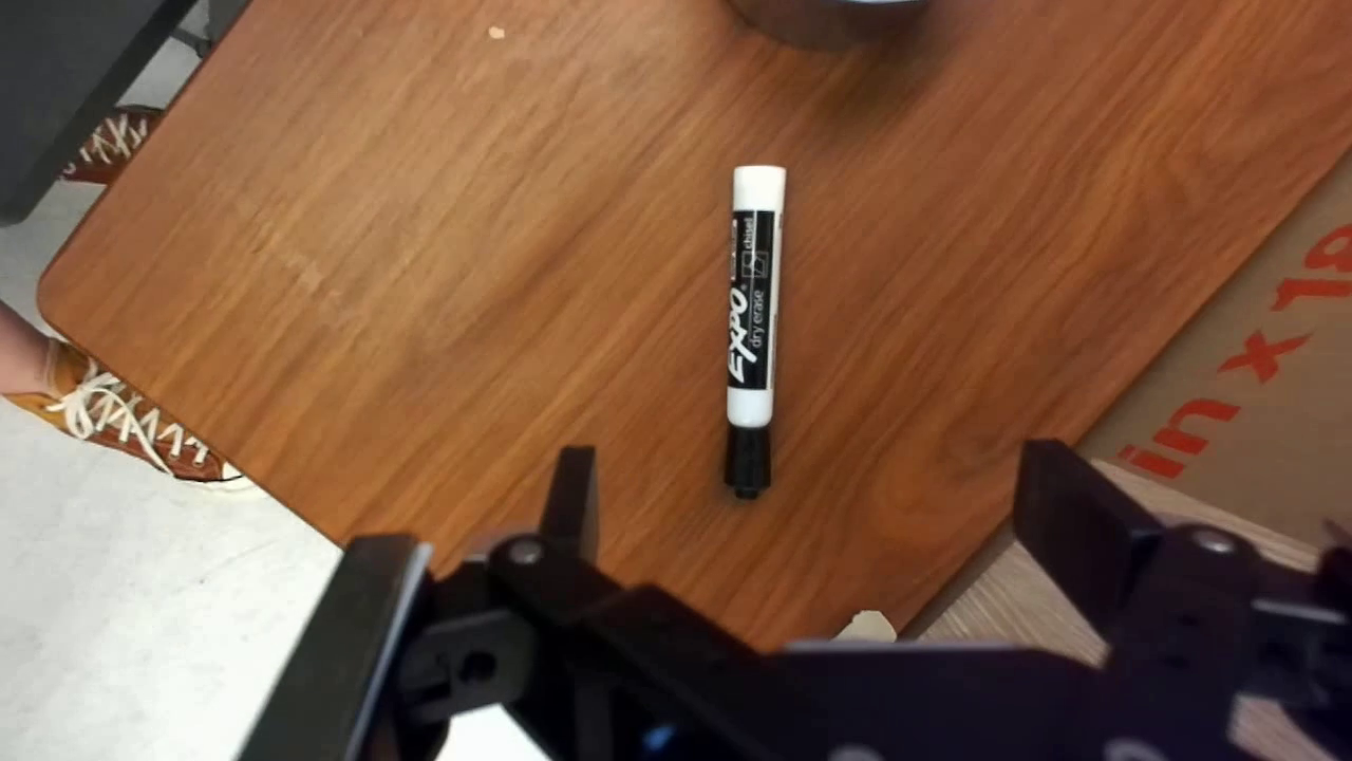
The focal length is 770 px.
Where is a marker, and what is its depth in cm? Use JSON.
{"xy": [757, 181], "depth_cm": 26.4}
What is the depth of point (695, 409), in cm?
29.2
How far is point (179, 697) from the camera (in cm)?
110.2
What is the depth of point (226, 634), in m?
1.091
